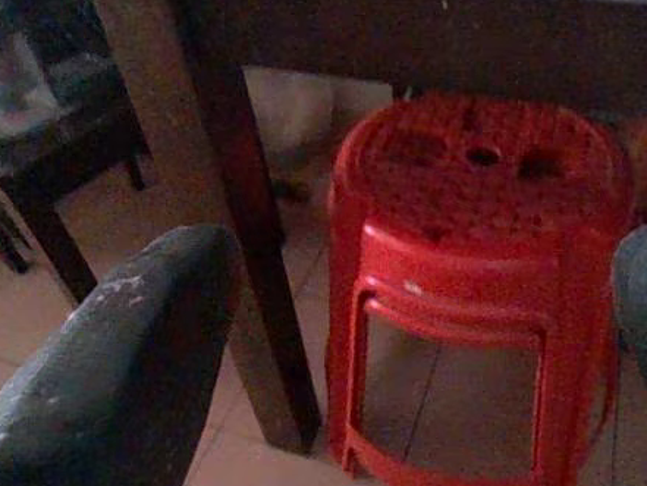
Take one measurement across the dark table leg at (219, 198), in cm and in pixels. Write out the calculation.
Actual span ~ 8.1 cm
Edges: (178, 213), (268, 181)
Span in the image = sqrt((268 - 178)**2 + (213 - 181)**2) = 96 px
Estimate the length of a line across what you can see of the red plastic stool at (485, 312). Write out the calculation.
Actual span ~ 27.0 cm
Edges: (330, 296), (609, 325)
Span in the image = sqrt((609 - 330)**2 + (325 - 296)**2) = 281 px
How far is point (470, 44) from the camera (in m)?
0.331
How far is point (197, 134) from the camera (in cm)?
44.5
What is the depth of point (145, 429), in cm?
6.5
